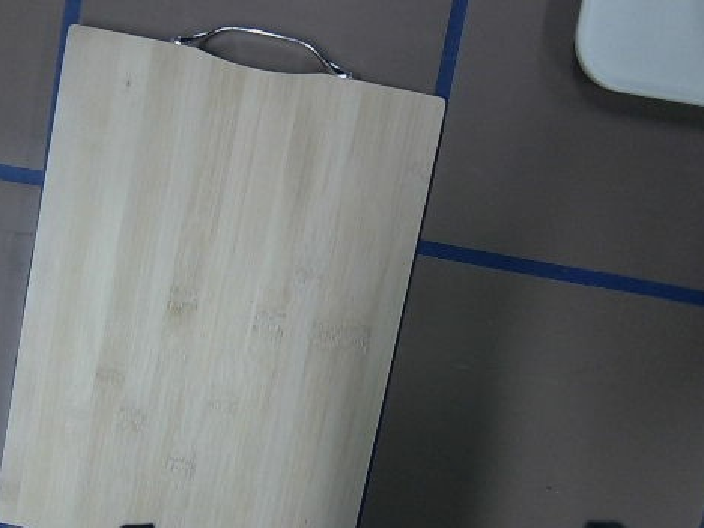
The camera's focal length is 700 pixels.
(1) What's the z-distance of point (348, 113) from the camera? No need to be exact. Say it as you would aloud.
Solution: forty-five centimetres
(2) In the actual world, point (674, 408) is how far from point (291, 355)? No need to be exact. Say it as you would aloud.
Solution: twenty-six centimetres
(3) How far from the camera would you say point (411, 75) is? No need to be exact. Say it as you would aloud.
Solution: forty-five centimetres
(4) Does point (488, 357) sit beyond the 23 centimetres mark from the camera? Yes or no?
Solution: yes
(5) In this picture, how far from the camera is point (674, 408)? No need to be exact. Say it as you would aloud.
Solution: forty-eight centimetres
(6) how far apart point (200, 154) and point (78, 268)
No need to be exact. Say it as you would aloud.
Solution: eleven centimetres
